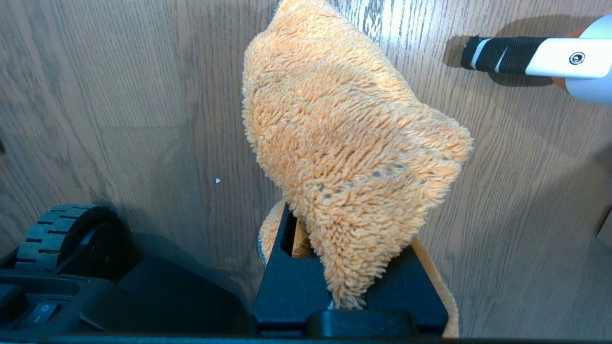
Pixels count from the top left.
> Need the farther of the point at (521, 66) and the floor at (120, 95) from the camera.
The floor at (120, 95)
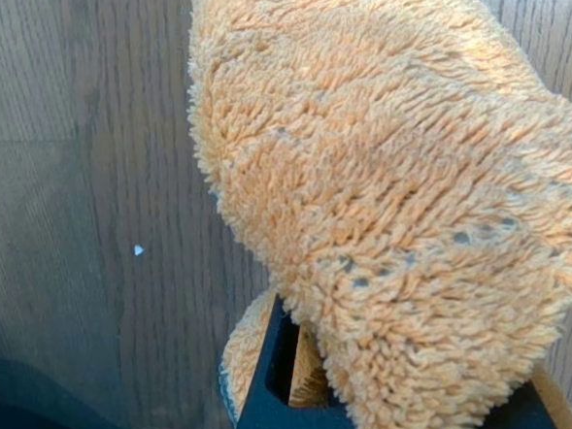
> Need the farther of the point at (555, 57) and the point at (213, 226) from the camera.
The point at (213, 226)
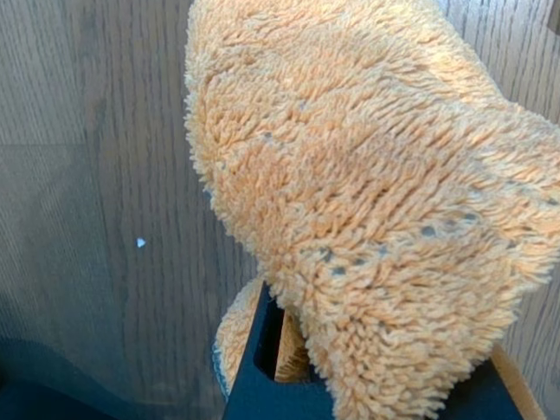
> Need the farther of the point at (40, 180) and the point at (513, 29) from the camera.
The point at (40, 180)
